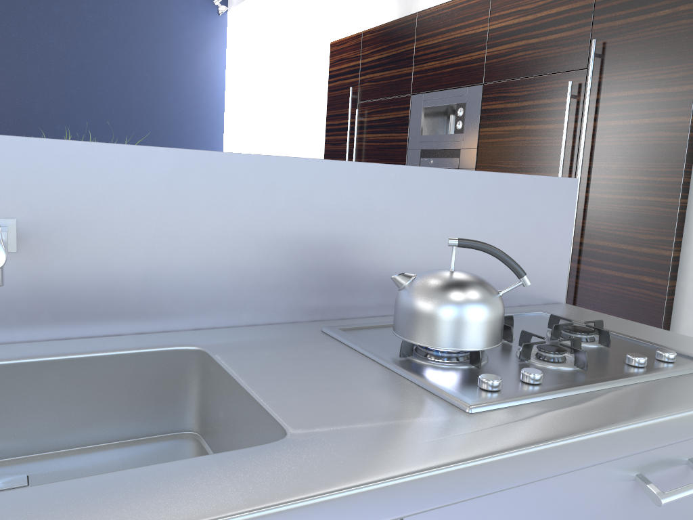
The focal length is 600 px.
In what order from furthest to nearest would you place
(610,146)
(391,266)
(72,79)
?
(72,79) > (610,146) > (391,266)

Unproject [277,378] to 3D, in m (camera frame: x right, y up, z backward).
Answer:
(-0.12, -0.21, -1.04)

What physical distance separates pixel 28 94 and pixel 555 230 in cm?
655

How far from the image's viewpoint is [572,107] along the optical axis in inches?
128

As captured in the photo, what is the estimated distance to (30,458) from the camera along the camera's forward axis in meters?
1.09

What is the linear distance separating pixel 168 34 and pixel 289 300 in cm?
673

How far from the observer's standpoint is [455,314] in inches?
43.7

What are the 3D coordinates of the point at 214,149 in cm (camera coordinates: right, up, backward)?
(-170, 141, -769)

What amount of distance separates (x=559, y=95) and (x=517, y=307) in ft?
6.51

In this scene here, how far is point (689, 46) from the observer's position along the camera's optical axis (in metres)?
2.69

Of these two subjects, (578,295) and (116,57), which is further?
(116,57)

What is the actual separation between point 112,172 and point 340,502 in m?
0.82

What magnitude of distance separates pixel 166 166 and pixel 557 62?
2751 millimetres

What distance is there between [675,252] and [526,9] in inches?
66.2

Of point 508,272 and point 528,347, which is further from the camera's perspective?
point 508,272

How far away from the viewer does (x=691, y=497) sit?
110cm

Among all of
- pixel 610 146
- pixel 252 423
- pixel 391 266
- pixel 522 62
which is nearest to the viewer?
pixel 252 423

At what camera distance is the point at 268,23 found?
7147 mm

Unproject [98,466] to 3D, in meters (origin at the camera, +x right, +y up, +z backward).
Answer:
(-0.45, -0.37, -1.08)

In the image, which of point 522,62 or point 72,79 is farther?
point 72,79

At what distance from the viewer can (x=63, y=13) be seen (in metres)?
6.65

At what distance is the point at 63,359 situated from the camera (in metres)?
1.10

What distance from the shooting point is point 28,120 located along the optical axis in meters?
6.64
